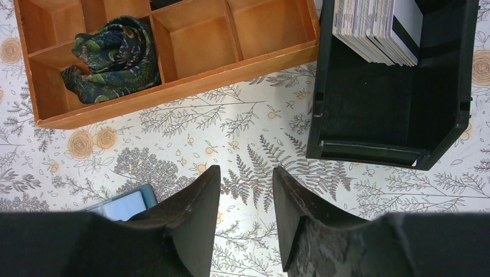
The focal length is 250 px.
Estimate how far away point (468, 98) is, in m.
0.196
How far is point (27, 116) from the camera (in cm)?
35.5
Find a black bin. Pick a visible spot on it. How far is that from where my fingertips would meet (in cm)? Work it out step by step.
Where the fingertips would meet: pixel (245, 172), depth ≈ 14.9 cm
Black bin: pixel (390, 119), depth ≈ 27.4 cm
Ahead = object depth - fingertip depth = 27.4 - 14.9 = 12.5 cm
Right of the fingertips ≈ 15.8 cm
Down from the fingertips ≈ -4.2 cm
Distance = √(ahead² + right² + down²) = √(12.5² + 15.8² + (-4.2)²) = 20.6 cm
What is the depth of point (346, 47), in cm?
28.2
